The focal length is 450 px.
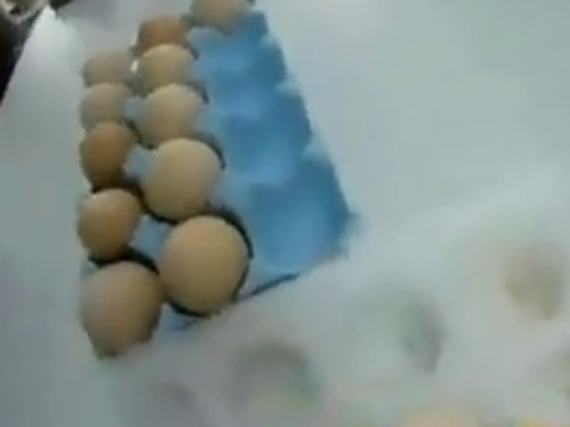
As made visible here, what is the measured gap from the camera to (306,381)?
15.8 centimetres

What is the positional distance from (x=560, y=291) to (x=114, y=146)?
0.230 m

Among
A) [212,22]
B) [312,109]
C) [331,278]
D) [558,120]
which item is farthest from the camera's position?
[212,22]

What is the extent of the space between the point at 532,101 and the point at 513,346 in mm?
148

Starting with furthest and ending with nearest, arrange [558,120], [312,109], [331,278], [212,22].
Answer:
[212,22]
[312,109]
[558,120]
[331,278]

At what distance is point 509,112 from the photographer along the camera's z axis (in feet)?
0.712

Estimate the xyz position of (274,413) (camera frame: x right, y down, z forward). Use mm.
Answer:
(-8, 73, 158)

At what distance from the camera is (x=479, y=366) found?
13.8 cm

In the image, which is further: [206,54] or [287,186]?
[206,54]

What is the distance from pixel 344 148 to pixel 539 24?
0.526 ft

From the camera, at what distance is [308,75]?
0.279 m

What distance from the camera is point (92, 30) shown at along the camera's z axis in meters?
0.449

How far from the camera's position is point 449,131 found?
0.223 m

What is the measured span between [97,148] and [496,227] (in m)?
0.209

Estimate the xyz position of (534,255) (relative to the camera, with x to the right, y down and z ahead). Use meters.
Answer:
(0.095, 0.016, 0.153)

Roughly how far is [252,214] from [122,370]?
94 mm

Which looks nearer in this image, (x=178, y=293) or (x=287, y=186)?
(x=178, y=293)

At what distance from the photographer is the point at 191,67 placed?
26.1 centimetres

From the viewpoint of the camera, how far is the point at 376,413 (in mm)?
142

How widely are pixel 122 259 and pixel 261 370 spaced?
9.3cm

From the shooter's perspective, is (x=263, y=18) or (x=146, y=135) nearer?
(x=146, y=135)

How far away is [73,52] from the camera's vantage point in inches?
17.32

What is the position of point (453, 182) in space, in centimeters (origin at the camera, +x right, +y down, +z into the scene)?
(8.1, -1.5, 20.7)
